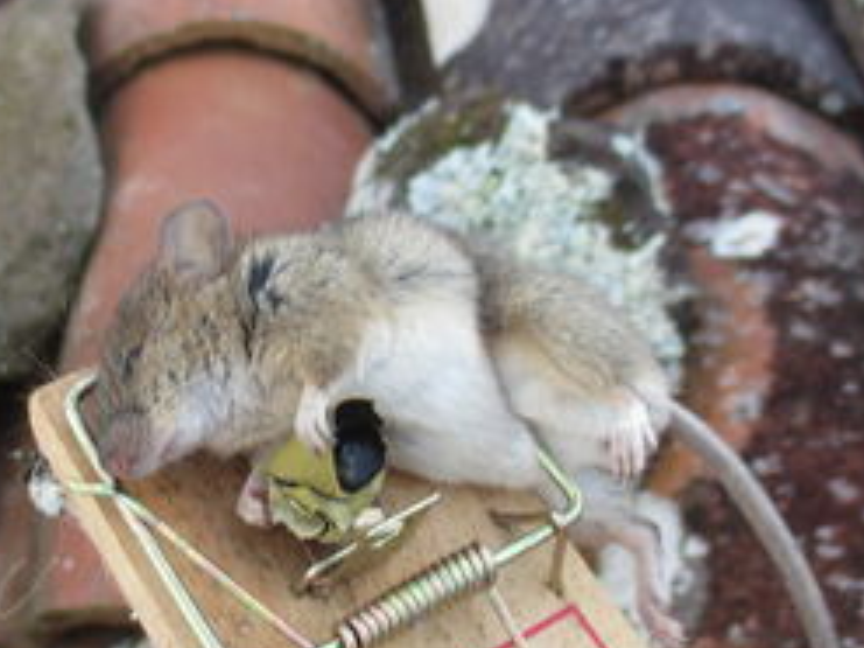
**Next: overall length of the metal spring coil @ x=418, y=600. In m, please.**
Approximately 0.018 metres.

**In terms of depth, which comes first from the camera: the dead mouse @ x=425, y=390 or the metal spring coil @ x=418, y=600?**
The metal spring coil sits closer.

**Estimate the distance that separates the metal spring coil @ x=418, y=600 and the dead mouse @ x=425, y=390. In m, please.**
It's about 0.043 metres.

